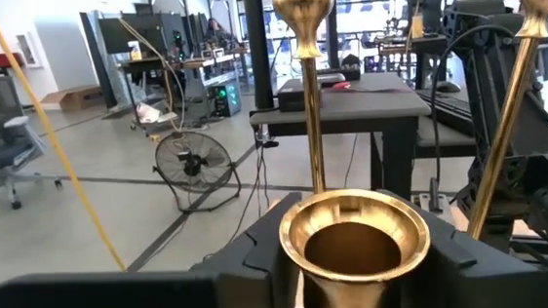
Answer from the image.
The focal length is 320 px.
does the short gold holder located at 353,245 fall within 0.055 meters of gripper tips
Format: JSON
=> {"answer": true}
